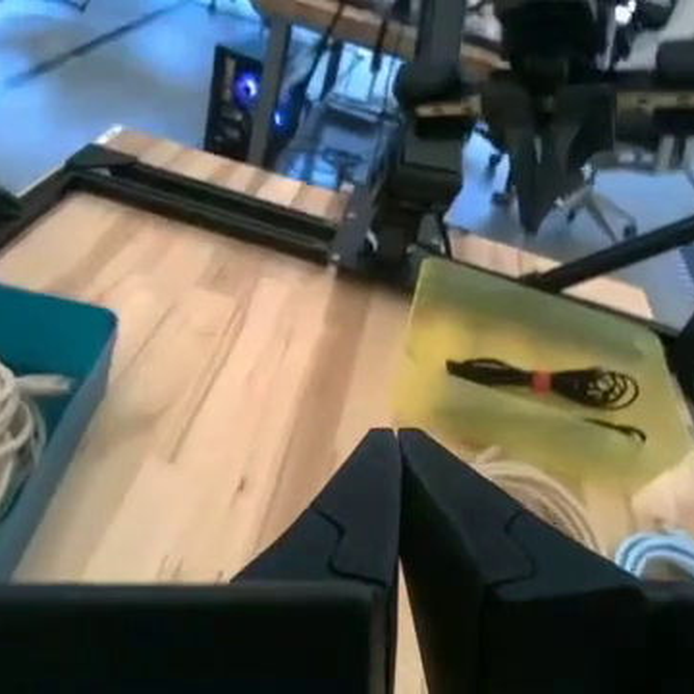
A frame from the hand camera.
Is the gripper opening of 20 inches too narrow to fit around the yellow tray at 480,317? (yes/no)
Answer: No.
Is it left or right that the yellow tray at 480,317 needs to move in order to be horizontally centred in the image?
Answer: Left.
